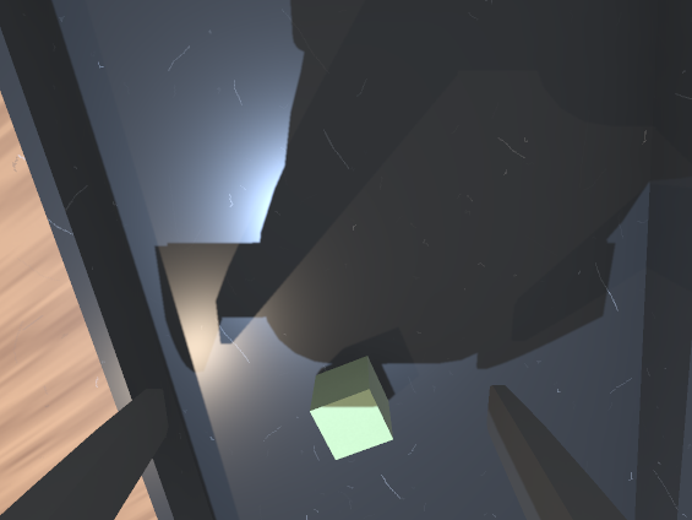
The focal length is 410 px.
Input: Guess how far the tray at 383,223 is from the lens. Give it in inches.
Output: 5.0
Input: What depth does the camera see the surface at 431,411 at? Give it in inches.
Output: 5.8
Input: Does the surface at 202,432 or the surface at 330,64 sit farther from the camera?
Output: surface at 202,432
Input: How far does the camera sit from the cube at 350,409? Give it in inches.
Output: 4.9
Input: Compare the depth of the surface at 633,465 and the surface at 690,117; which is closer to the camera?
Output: surface at 690,117
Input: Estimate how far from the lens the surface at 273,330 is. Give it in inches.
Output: 5.4
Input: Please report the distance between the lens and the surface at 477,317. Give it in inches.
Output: 5.3
